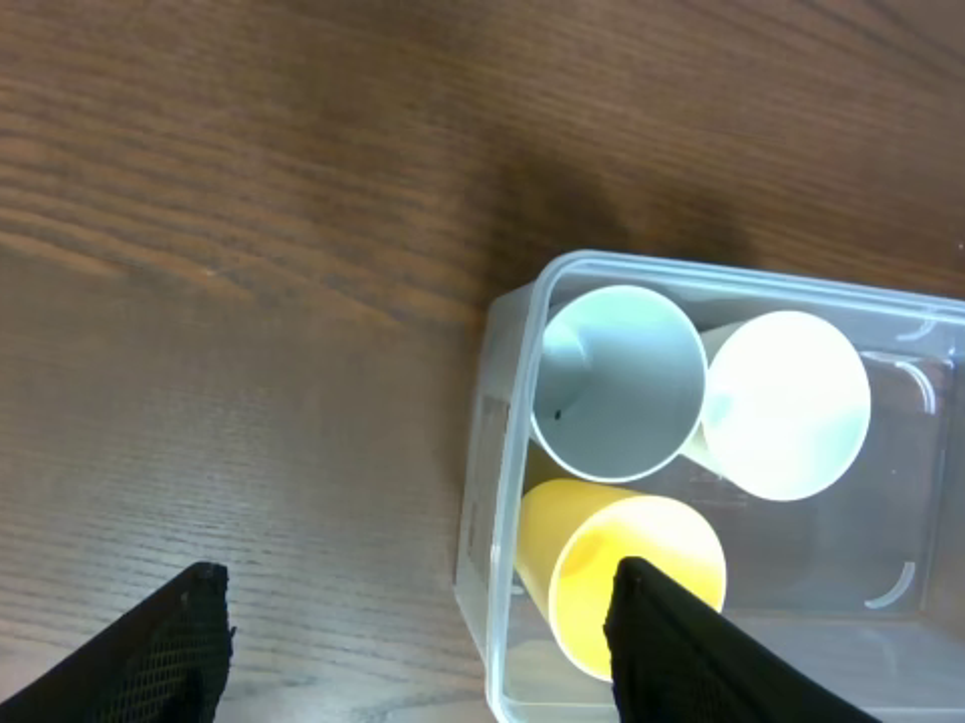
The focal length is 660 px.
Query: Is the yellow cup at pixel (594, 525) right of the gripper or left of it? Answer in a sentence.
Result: Measured against the claw, the yellow cup at pixel (594, 525) lies right.
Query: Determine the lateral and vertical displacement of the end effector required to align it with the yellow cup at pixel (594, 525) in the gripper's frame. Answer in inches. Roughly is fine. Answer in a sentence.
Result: To center the yellow cup at pixel (594, 525) on the tool axis, the gripper moves 3 in to the right and 4 in down.
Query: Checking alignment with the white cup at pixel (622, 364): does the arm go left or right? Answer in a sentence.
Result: The lateral correction needed for the white cup at pixel (622, 364) is to the right.
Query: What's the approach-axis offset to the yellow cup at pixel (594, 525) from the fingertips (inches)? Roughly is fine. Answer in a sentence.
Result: The fingertips would draw even with the yellow cup at pixel (594, 525) after a forward move of 5 in.
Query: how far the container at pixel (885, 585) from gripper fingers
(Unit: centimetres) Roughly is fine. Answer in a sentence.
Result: The gap from the gripper tips to the container at pixel (885, 585) is around 42 cm.
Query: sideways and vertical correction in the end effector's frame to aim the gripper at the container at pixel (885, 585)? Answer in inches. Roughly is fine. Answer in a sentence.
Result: In the gripper's own frame, pointing the fingers straight at the container at pixel (885, 585) calls for a shift of 11 in to the right and 9 in down.
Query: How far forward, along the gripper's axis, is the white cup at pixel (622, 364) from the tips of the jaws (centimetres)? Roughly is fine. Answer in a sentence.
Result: Looking down the gripper's axis, the fingertips are behind the white cup at pixel (622, 364) by 21 cm.
